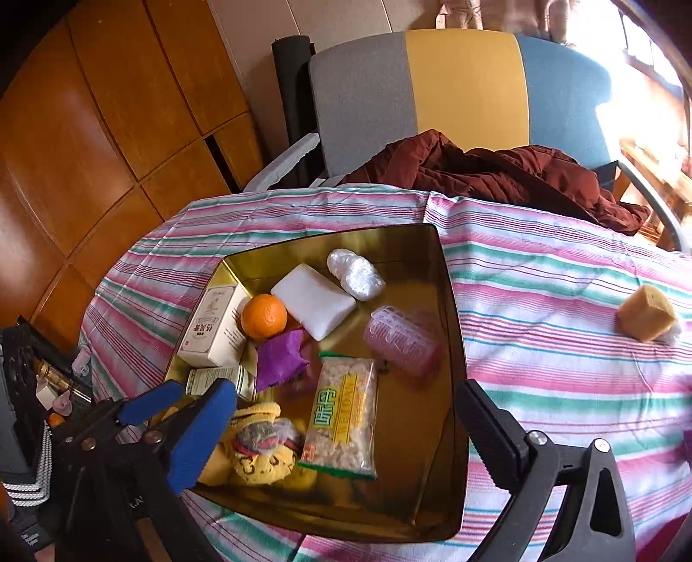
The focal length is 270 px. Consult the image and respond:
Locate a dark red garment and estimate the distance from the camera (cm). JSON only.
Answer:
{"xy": [498, 173], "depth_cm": 39.6}

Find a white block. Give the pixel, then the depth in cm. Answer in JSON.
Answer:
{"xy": [316, 298], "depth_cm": 28.1}

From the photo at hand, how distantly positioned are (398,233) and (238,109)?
1.306m

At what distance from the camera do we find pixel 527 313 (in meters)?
0.226

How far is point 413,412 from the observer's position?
200 millimetres

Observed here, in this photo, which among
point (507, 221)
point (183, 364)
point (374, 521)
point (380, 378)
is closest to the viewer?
point (374, 521)

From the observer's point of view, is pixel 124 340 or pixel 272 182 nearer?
pixel 124 340

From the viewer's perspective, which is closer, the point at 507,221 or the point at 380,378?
the point at 380,378

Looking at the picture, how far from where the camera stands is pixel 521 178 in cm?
37.3

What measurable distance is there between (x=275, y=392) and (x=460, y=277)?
0.751 ft

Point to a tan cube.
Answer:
(645,318)

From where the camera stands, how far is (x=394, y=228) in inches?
10.61

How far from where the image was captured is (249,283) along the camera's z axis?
353mm

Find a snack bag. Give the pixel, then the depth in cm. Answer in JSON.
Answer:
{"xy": [342, 424], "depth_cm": 18.1}

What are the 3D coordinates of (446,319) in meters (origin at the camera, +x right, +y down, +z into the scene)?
(0.087, 0.015, 0.217)

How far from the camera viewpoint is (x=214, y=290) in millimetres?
289

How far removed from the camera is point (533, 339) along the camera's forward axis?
20.8 cm

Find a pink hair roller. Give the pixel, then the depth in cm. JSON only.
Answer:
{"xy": [402, 342], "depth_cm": 20.5}

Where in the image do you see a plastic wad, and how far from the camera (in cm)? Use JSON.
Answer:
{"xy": [355, 273], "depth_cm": 26.9}

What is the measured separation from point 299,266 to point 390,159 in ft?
1.118

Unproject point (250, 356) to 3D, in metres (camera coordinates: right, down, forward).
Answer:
(-0.104, 0.059, 0.278)

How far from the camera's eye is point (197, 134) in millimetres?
850

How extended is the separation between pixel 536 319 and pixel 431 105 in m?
0.773
